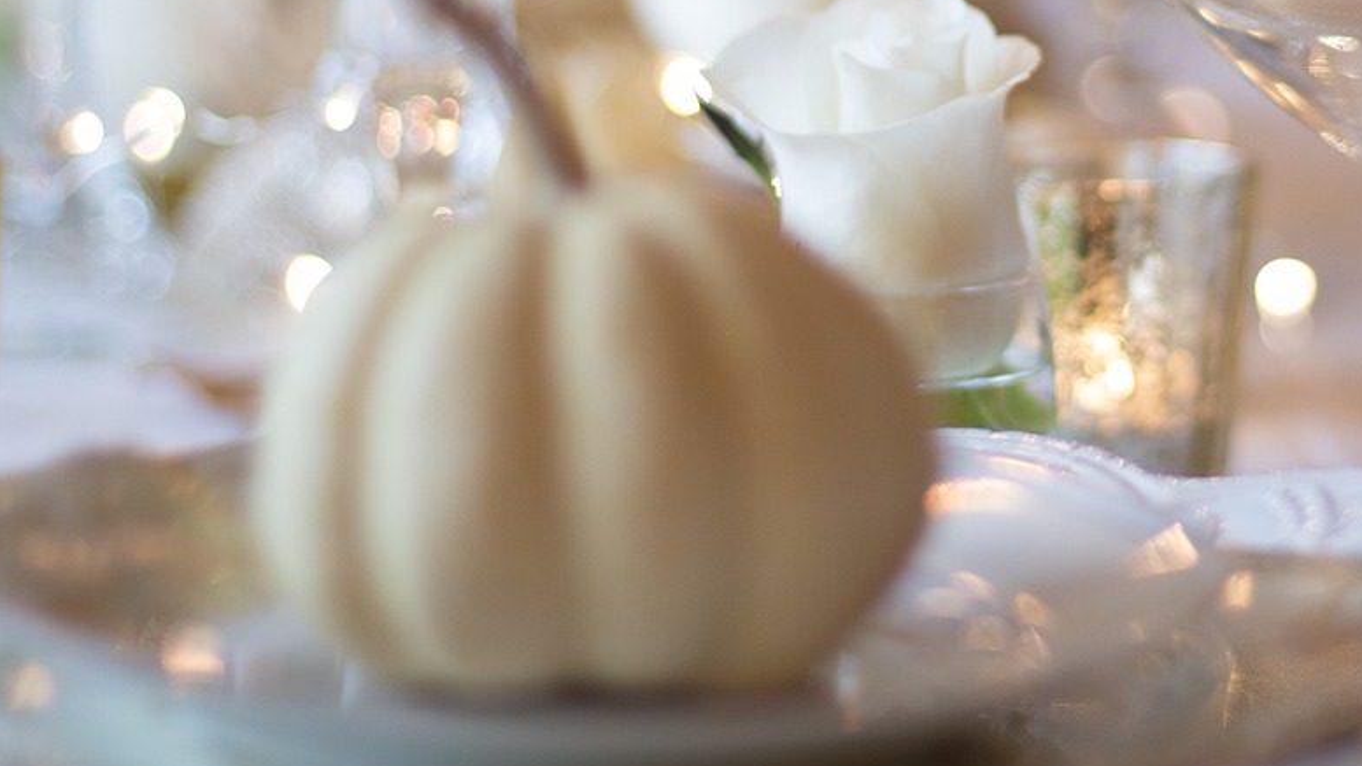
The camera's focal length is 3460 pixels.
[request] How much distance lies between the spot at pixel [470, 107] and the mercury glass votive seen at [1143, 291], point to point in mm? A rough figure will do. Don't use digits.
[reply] One hundred thirty-eight millimetres.
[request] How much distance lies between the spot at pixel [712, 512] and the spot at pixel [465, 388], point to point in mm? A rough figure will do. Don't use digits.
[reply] Thirty-five millimetres.
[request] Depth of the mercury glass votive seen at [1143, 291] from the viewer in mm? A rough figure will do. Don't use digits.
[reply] Six hundred thirty-four millimetres.
